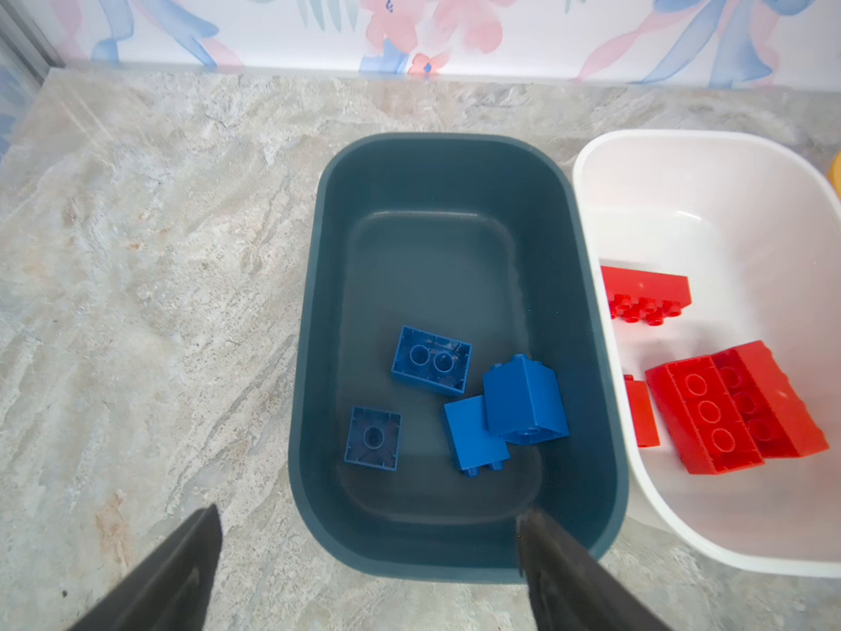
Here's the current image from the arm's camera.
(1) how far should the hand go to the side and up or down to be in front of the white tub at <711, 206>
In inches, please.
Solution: 10.7 inches right and 1.6 inches up, then it's aligned.
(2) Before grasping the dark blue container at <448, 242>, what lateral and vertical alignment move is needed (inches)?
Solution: 2.7 inches right and 0.6 inches up, then it's aligned.
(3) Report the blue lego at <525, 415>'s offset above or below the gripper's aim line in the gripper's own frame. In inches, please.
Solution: The up/down offset of the blue lego at <525, 415> from the tool axis, in the end effector's frame, is 1.7 inches down.
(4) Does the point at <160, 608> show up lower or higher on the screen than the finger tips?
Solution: The point at <160, 608> is lower in the photo.
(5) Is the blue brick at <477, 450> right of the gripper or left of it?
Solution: Easy: right.
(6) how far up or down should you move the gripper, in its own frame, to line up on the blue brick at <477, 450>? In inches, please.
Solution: In the tool frame, the vertical correction needed to align with the blue brick at <477, 450> is 3.0 inches down.
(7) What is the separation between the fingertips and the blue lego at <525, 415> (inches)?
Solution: Estimated at 5.4 inches.
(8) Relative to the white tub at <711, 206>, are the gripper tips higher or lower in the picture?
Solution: In the picture, the gripper tips appear lower than the white tub at <711, 206>.
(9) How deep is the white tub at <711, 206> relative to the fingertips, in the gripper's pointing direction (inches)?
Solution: 8.7 inches ahead.
